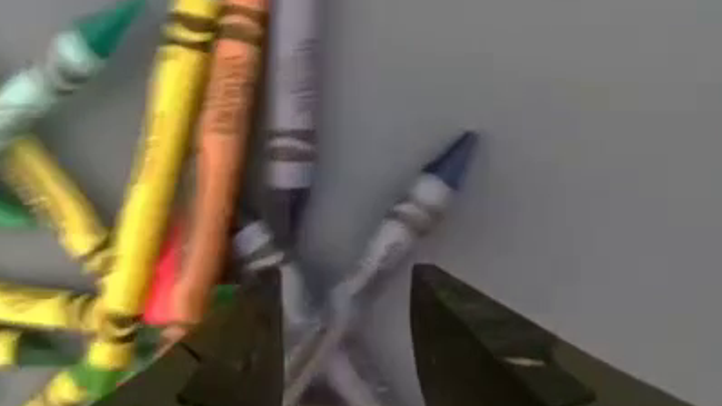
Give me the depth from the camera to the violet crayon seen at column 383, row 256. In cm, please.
12.6
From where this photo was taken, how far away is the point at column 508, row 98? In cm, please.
11.8
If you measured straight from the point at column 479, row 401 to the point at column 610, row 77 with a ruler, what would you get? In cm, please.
7.0
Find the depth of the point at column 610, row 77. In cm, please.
11.7
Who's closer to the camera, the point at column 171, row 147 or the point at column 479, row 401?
point at column 479, row 401
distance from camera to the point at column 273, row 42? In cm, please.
11.1
